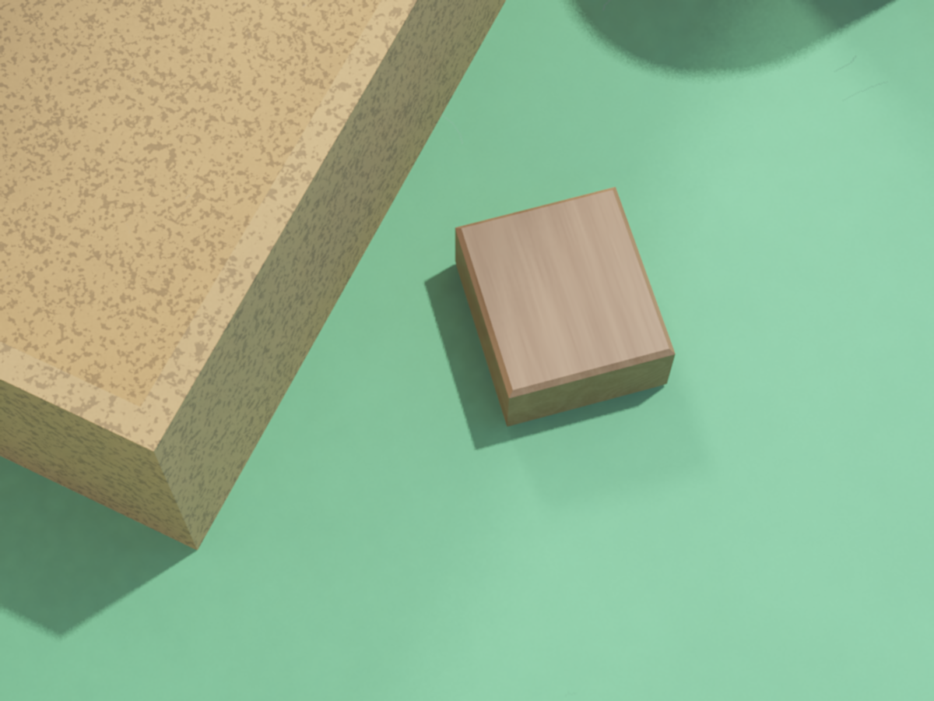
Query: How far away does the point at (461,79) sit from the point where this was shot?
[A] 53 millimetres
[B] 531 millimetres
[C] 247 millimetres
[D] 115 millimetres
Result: [B]
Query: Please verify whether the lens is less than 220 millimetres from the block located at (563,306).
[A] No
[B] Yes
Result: [A]
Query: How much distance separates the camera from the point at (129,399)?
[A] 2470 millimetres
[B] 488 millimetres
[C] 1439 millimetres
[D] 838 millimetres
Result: [B]
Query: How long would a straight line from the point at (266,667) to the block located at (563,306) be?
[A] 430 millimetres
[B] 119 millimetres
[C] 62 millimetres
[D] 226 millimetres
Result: [B]
